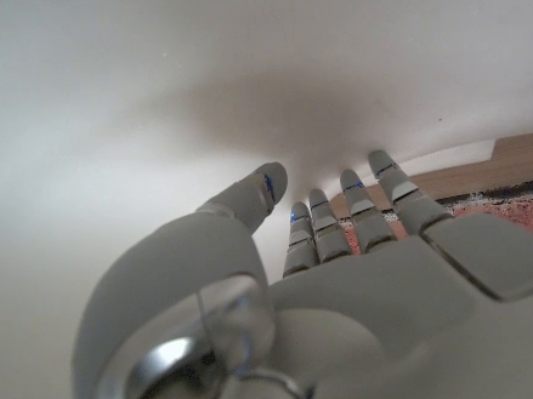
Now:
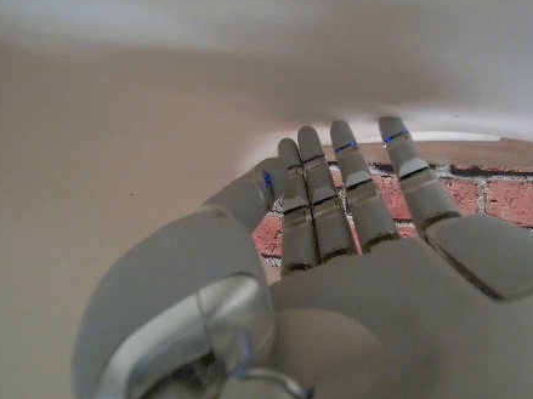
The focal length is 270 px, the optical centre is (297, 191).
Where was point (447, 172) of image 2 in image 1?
out of view
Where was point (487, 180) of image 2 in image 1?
out of view
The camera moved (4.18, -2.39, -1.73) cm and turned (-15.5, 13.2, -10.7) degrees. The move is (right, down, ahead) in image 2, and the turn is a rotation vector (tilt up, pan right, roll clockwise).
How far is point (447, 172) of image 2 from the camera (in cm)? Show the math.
Match in image 1: out of view, so can't triangulate
Depth by eye ≈ 38.2 cm
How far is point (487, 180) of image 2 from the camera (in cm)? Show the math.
Match in image 1: out of view, so can't triangulate
Depth by eye ≈ 37.4 cm
